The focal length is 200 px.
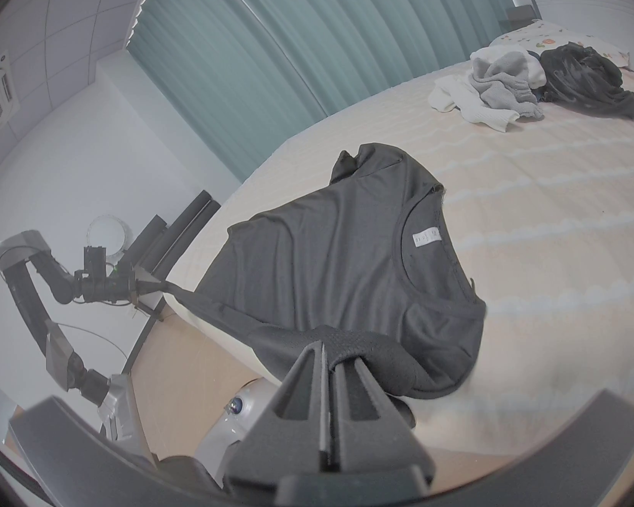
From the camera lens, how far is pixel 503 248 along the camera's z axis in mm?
152

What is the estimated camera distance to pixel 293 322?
252mm

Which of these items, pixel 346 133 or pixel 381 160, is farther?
pixel 346 133

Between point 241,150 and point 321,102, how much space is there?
4.130ft

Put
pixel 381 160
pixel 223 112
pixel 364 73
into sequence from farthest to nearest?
pixel 223 112
pixel 364 73
pixel 381 160

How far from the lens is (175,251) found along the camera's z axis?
2012 mm

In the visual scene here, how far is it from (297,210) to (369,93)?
149.1 centimetres

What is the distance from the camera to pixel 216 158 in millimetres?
2379

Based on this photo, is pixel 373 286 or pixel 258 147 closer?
pixel 373 286

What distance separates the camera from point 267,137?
1.961 metres

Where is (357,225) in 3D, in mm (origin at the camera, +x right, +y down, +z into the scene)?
(63, -44, 304)

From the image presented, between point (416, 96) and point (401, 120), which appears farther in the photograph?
point (416, 96)

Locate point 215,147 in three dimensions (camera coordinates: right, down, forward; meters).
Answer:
(-1.362, -1.389, 2.278)

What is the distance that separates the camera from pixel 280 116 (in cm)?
170.2

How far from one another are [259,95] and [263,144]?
0.578 metres

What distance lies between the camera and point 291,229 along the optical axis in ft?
1.370

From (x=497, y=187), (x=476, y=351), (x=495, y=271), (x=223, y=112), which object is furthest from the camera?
(x=223, y=112)

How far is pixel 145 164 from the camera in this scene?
1751mm

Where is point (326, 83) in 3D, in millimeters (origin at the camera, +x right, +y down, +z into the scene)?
(72, -1391, 1302)

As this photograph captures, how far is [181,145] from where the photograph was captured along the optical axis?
79.08 inches

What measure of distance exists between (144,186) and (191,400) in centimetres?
223.8

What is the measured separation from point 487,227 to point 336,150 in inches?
21.76

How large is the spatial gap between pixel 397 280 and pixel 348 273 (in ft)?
0.220
